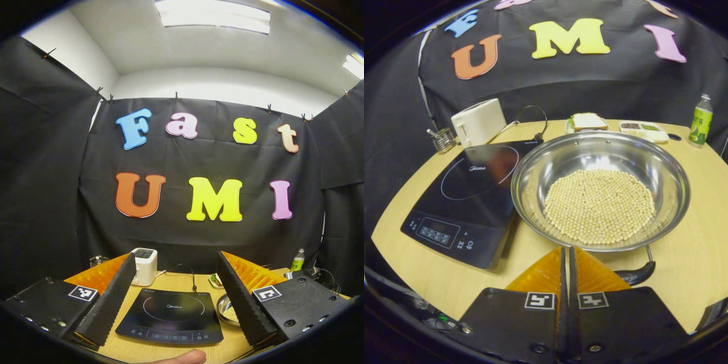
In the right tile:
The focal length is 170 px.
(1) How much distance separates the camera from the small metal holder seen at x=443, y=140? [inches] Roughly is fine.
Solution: 24 inches
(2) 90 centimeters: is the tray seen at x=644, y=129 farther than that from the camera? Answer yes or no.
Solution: No
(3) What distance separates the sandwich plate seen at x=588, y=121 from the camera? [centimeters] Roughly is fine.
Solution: 53 centimeters
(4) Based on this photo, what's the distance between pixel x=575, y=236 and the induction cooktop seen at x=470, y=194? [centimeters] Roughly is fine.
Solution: 21 centimeters
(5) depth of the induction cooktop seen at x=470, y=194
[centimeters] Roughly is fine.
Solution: 29 centimeters
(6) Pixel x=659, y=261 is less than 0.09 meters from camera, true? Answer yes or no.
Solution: No
